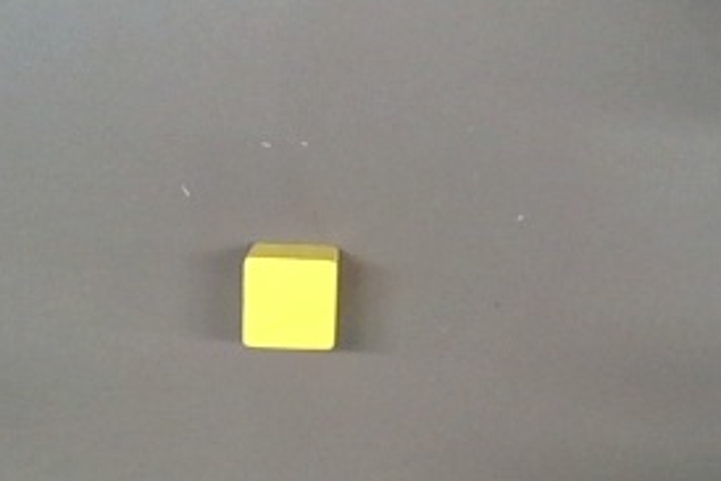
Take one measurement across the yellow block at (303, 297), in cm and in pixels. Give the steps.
Real span ≈ 5.5 cm
Opposite edges: (240, 297), (343, 297)
Apparent span = 343 − 240 = 103 px
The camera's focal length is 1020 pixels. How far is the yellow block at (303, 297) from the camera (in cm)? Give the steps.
Distance = focal length × real span / apparent span = 1020 × 5.5 / 103 = 54.5 cm
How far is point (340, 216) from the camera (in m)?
0.59
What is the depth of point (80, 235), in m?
0.59
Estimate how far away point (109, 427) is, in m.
0.61
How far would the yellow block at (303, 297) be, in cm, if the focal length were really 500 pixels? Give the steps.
Distance = focal length × real span / apparent span = 500 × 5.5 / 103 = 26.7 cm
